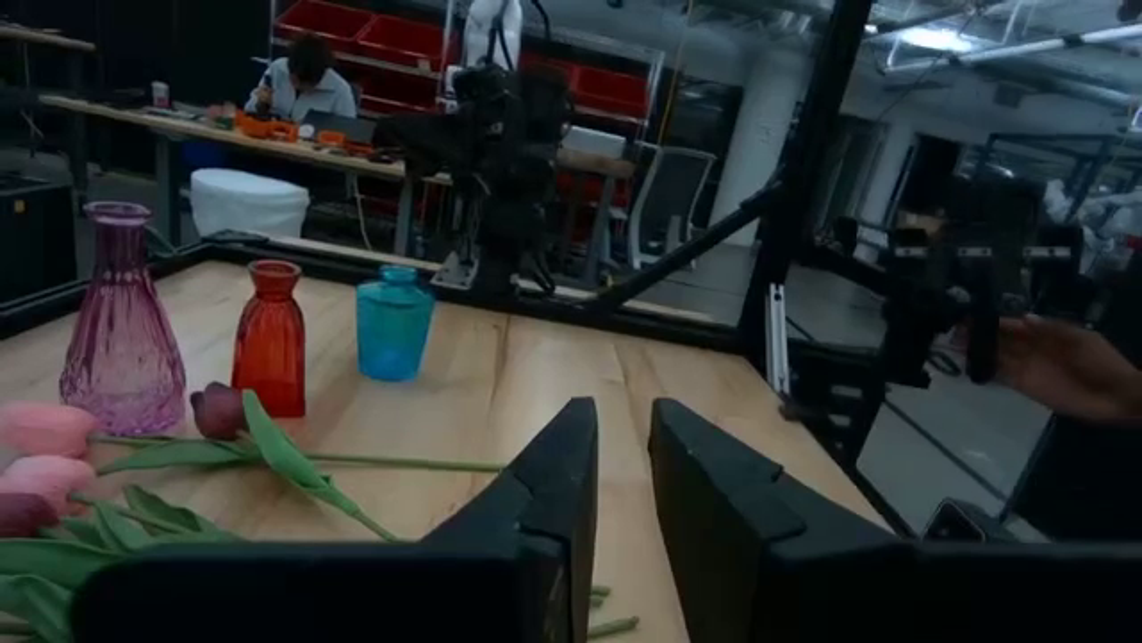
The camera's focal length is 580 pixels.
<question>Distance of the red vase at <272, 327> from the lens? (in m) Reply in plain English.</question>
<answer>Looks like 0.418 meters.</answer>
<question>Checking: how far is the dark red tulip at <220, 417> from my camera right now? (in m) Reply in plain English.</question>
<answer>It's 0.379 meters away.</answer>
<question>Is it the dark red tulip at <220, 417> or the blue vase at <395, 302> that's larger? Reply in plain English.</question>
<answer>In real life, the blue vase.</answer>
<question>would the dark red tulip at <220, 417> be more than 0.07 meters across
Return a boolean.</question>
<answer>false</answer>
<question>Tell me the width of the blue vase at <395, 302> in the real world. (in m) Reply in plain English.</question>
<answer>Around 0.064 meters across.</answer>
